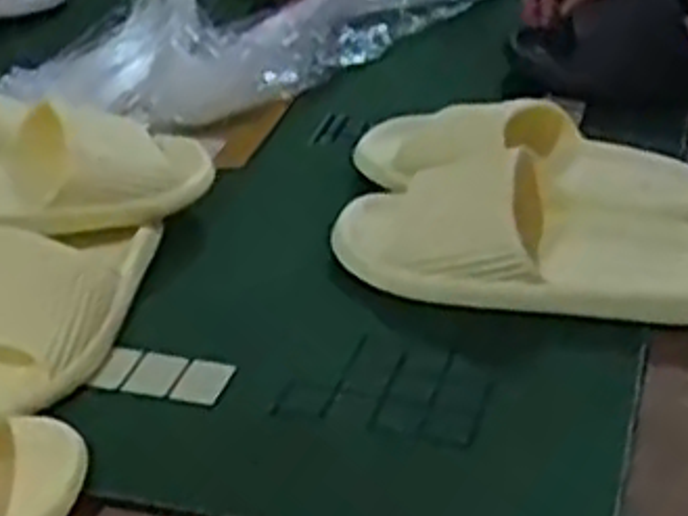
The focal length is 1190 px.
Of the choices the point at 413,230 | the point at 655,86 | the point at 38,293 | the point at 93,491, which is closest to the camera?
the point at 93,491

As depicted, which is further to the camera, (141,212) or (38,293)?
(141,212)

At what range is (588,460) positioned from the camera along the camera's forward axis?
662 millimetres

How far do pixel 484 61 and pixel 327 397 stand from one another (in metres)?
0.483

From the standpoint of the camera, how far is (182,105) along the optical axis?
976 mm

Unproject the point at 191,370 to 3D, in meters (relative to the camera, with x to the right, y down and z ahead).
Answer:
(-0.093, 0.069, 0.728)

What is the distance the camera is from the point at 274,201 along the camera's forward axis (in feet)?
2.907

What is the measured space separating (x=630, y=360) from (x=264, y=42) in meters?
0.525

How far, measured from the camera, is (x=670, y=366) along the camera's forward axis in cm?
70.6

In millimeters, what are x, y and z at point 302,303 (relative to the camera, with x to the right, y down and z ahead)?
(-27, 30, 768)

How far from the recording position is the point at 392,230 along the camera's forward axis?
0.801 metres

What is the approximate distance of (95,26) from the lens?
1.078 m

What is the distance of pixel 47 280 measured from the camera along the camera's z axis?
0.712 metres

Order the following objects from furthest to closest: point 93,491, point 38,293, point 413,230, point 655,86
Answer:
point 655,86
point 413,230
point 38,293
point 93,491

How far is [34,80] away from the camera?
1.034 metres

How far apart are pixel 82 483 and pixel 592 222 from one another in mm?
383

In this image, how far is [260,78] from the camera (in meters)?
1.027

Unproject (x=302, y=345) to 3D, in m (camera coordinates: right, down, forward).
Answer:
(-0.026, 0.054, 0.729)

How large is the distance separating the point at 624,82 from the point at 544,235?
14.06 inches

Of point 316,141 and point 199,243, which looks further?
point 316,141

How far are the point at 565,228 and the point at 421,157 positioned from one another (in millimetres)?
129

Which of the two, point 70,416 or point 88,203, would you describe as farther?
point 88,203

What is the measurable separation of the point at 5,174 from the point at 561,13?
537mm
